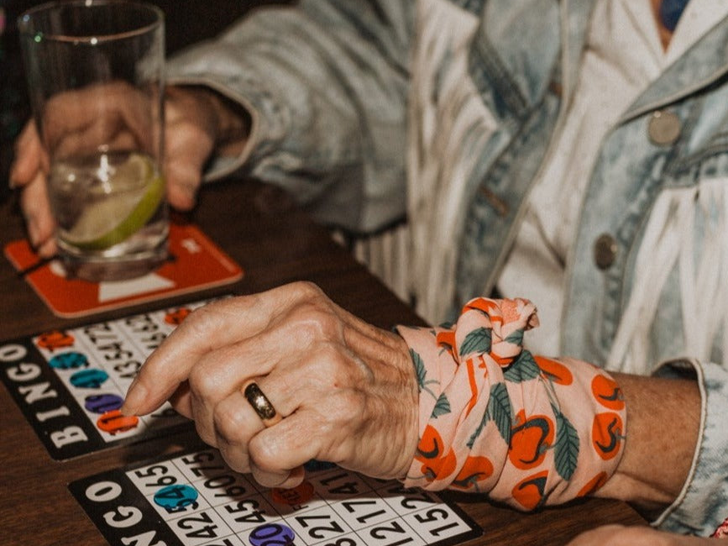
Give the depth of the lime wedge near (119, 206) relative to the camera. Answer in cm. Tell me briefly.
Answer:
Estimated at 108.3 centimetres.
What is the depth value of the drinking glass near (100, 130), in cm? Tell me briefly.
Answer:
Maybe 110.0 centimetres.
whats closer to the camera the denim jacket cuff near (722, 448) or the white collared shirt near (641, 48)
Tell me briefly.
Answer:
The denim jacket cuff, it seems.
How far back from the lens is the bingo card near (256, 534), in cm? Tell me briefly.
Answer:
88.7 centimetres or so.
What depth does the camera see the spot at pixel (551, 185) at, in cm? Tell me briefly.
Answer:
122.6 centimetres, roughly.
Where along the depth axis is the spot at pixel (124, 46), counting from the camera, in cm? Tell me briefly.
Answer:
The camera is 107.4 centimetres from the spot at pixel (124, 46).
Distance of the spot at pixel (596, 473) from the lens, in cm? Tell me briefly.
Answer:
Close to 92.0 centimetres.
